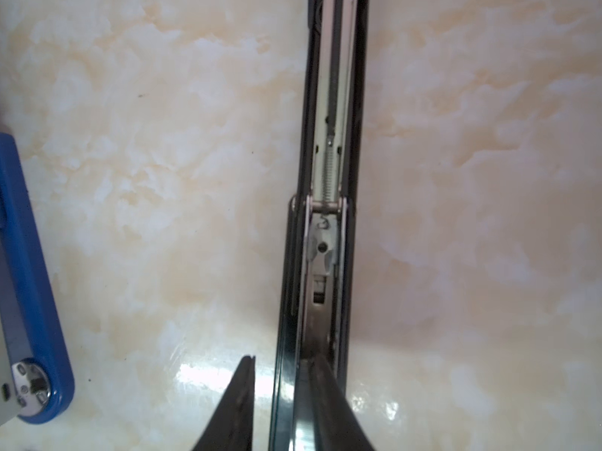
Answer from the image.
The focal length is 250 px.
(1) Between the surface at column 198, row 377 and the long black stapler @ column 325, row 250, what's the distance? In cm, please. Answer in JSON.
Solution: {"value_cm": 9.7}
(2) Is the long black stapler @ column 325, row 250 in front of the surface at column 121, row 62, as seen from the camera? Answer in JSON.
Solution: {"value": true}
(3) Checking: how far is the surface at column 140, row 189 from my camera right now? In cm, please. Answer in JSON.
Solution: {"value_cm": 13.0}
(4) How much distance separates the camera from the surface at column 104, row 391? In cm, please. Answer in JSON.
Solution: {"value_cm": 13.3}
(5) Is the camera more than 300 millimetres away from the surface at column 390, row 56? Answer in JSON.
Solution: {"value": false}
